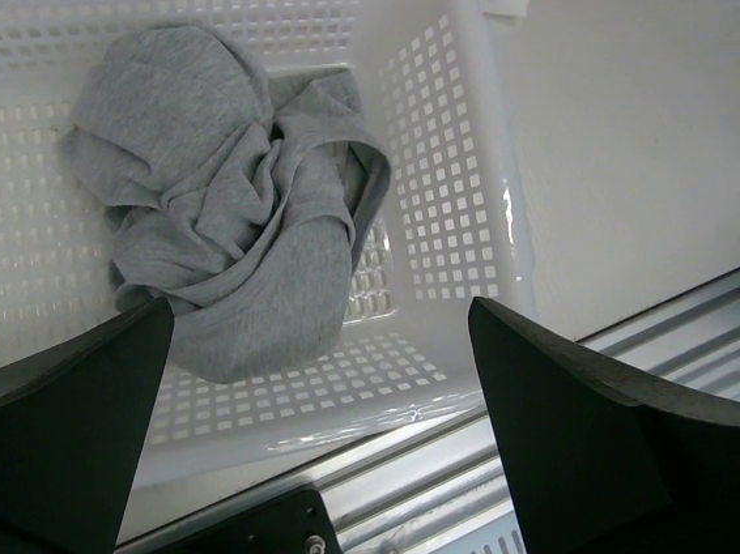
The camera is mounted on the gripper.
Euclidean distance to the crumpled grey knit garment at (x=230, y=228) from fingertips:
11.5 centimetres
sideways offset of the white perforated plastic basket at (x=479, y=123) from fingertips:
Right 8.5 centimetres
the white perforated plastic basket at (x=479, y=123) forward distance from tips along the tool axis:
14.7 centimetres
